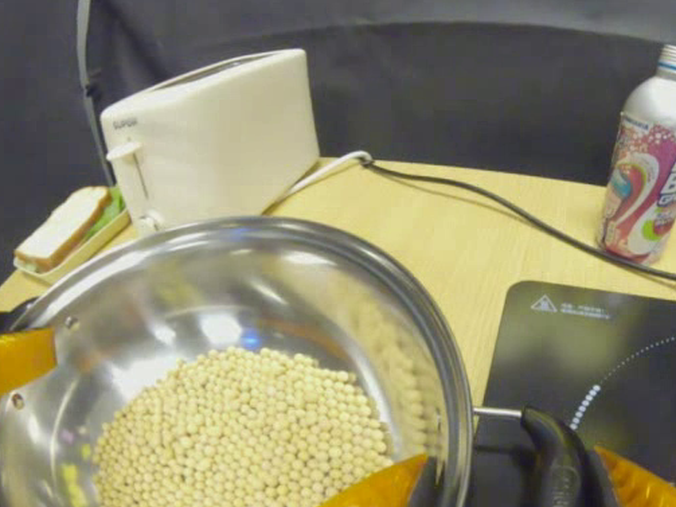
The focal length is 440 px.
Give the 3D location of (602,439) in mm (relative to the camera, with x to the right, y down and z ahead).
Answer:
(101, 86, 134)

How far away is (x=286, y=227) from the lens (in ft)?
0.845

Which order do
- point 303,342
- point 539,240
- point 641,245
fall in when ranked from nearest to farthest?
point 303,342 < point 641,245 < point 539,240

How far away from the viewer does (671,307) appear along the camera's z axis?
183mm

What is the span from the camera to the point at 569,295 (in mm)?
209

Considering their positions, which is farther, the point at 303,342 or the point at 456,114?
the point at 456,114

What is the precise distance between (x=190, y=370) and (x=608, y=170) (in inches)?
21.87

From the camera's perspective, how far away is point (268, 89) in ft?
1.327

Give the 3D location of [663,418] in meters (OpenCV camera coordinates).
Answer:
(0.132, 0.081, 0.131)

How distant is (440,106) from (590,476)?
539mm

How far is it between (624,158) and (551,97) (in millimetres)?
267

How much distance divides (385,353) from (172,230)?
0.167m

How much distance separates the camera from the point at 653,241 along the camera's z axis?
271 millimetres

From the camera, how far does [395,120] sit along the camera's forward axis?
1.875 ft

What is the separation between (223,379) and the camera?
9.65 inches

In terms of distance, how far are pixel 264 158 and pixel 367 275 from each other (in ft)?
0.826

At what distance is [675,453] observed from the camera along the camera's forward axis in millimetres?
115

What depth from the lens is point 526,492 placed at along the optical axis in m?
0.129

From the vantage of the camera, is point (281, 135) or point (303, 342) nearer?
point (303, 342)

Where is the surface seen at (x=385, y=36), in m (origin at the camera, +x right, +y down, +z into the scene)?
(0.033, -0.324, 0.510)

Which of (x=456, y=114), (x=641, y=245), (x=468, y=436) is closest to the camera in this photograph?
(x=468, y=436)

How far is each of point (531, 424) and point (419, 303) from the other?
7.9 centimetres

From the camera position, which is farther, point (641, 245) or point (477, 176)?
point (477, 176)
